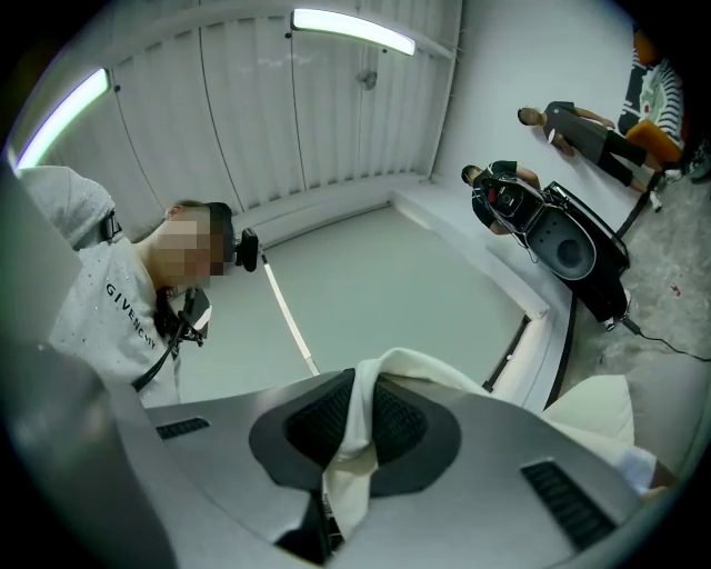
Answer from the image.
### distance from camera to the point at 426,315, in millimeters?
1304 mm

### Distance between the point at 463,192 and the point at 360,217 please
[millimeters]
1880 mm

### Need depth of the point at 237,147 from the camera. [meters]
1.138 m

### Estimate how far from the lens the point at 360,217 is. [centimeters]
216.8 cm

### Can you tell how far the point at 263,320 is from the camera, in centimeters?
123.5 cm

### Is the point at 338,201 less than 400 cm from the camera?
yes

